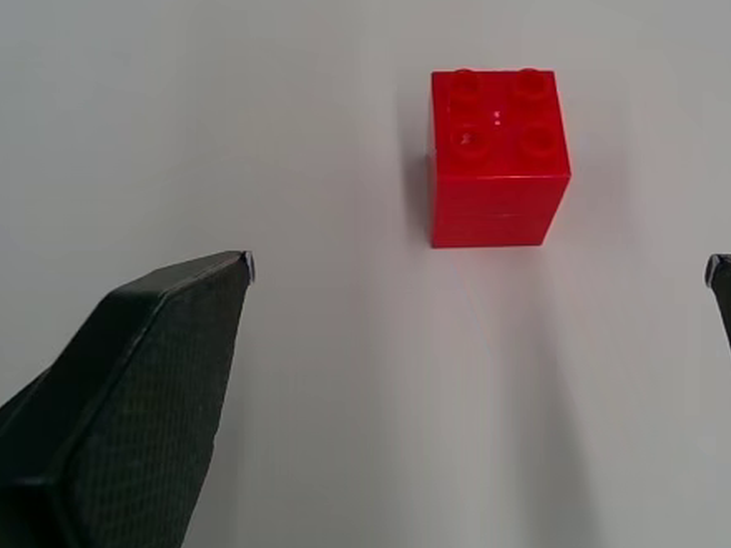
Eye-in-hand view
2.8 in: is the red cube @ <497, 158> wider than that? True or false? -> False.
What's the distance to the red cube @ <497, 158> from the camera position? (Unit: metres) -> 0.145 m.
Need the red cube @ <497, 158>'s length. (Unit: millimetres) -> 44 mm.
